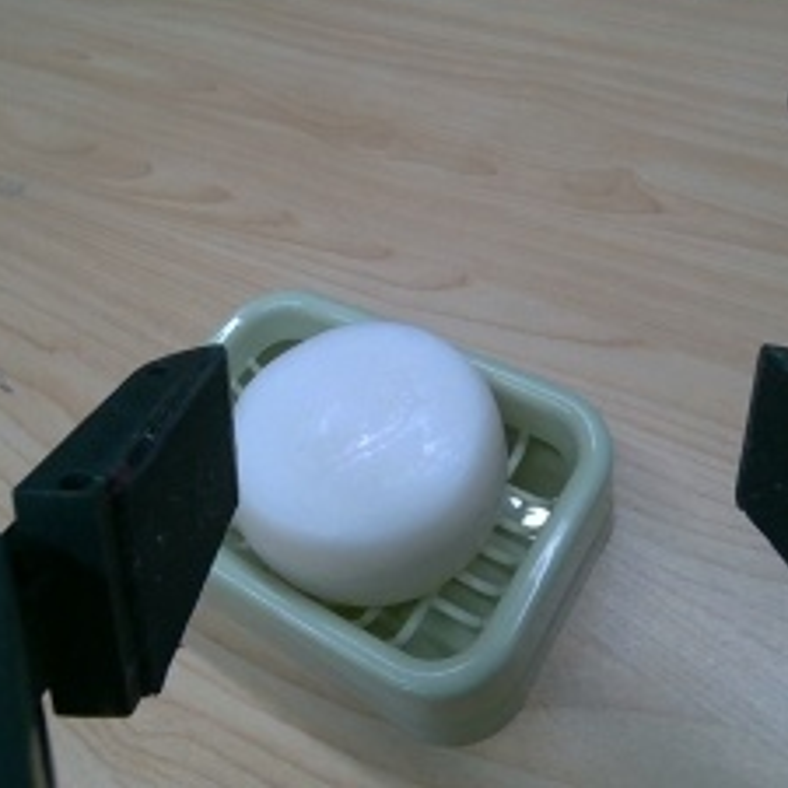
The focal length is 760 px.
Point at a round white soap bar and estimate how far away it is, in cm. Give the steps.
Position in the image: (369, 415)
Edges: (366, 323), (377, 603)
Apparent size = sqrt((377 - 366)^2 + (603 - 323)^2) = 280 px
Actual size: about 6.6 cm
Depth = focal length * actual size / apparent size = 760 * 6.6 / 280 = 17.9 cm
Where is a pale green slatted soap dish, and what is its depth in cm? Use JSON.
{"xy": [404, 656], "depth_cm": 15.9}
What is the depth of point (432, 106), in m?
0.341
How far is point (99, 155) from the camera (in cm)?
35.7
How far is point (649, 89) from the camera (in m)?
0.325
